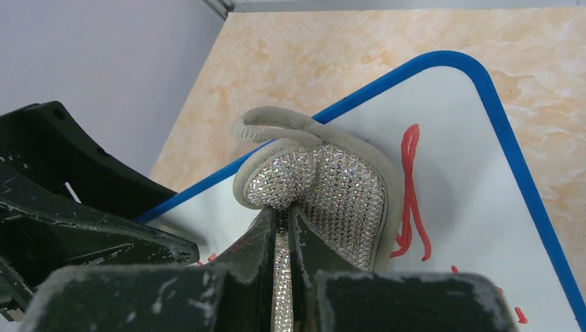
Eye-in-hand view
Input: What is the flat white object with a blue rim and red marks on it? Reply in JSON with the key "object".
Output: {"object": "whiteboard"}
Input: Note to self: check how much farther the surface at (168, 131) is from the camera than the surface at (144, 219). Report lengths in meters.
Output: 0.396 m.
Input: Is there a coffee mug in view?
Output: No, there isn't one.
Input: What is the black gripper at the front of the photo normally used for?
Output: It is used for grasping and holding objects.
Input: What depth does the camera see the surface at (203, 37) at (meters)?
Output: 0.585 m.
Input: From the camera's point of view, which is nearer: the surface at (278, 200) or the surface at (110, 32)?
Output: The surface at (278, 200).
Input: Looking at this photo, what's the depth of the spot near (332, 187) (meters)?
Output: 0.132 m.
